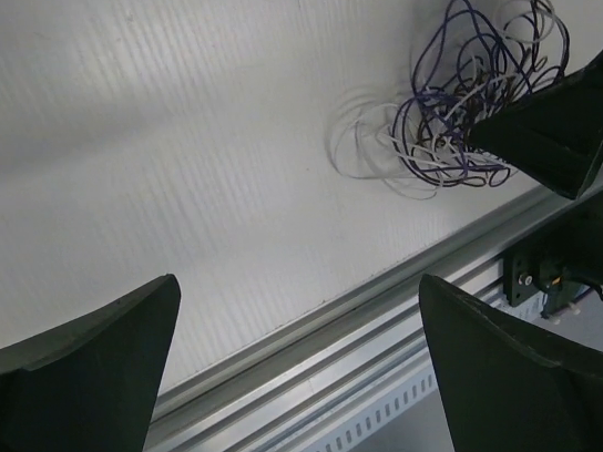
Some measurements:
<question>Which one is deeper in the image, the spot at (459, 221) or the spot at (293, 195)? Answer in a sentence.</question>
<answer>The spot at (459, 221) sits farther back.</answer>
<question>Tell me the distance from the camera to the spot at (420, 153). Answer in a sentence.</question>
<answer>I'd say 321 millimeters.</answer>
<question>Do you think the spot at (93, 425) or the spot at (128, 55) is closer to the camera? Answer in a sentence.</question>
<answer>It looks like the spot at (93, 425) is nearer.</answer>
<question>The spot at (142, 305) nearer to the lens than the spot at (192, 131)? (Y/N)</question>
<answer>Y</answer>
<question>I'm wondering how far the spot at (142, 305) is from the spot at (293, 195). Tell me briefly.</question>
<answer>173 millimeters</answer>
